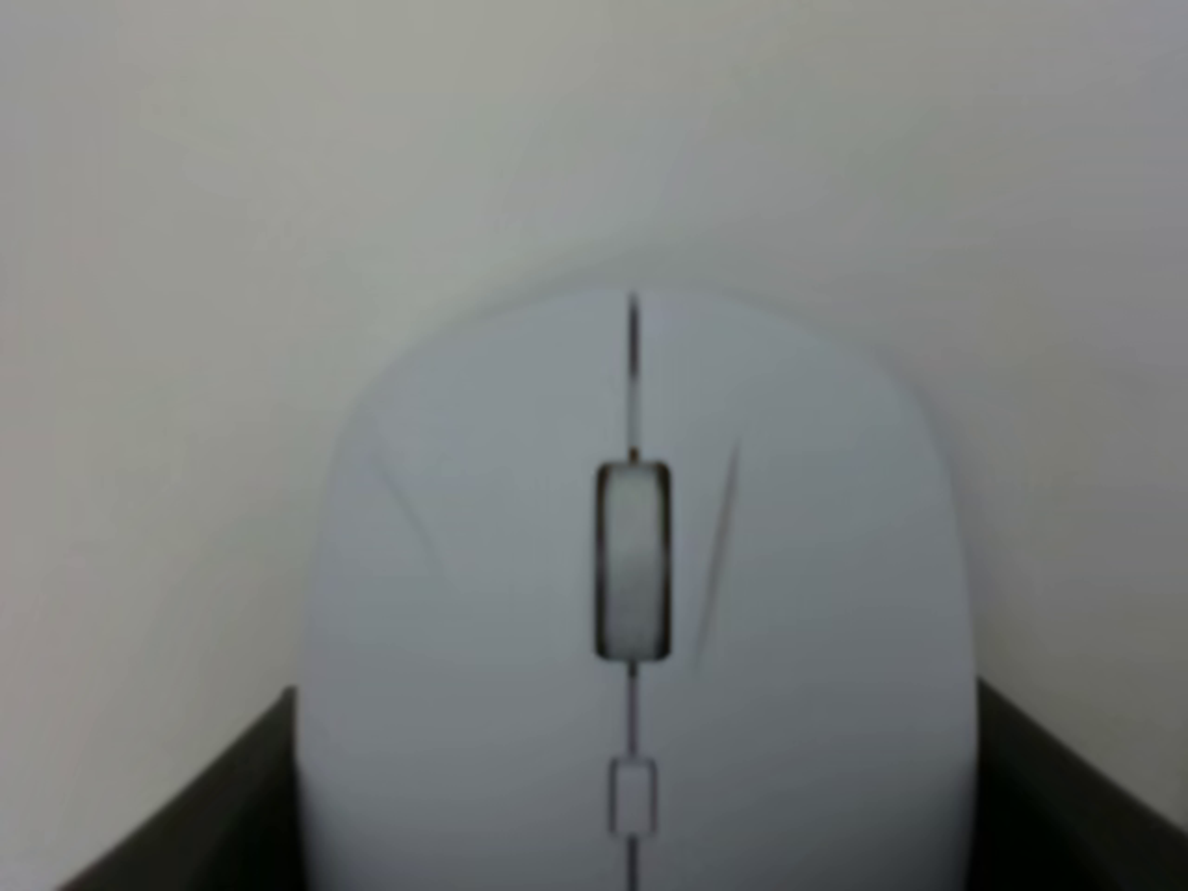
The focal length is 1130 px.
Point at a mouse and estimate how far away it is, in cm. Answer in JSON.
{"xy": [596, 687], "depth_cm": 10.0}
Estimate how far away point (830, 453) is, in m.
0.104
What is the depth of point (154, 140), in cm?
11.7
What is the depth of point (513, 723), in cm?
9.9
